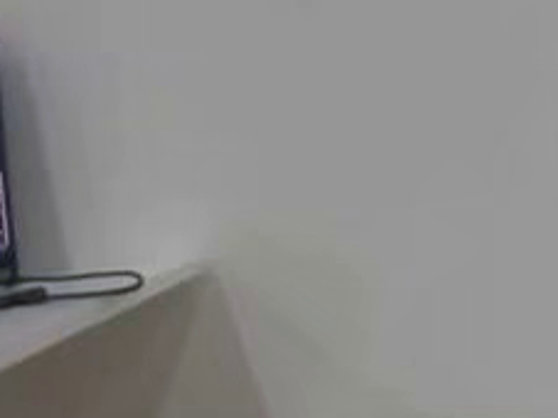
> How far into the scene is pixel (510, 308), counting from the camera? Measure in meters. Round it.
0.72
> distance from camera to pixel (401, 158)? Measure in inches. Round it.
29
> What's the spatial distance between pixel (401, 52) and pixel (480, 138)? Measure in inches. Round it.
4
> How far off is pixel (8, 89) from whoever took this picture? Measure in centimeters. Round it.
88
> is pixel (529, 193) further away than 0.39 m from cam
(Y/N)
Y
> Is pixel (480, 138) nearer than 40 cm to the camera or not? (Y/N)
N
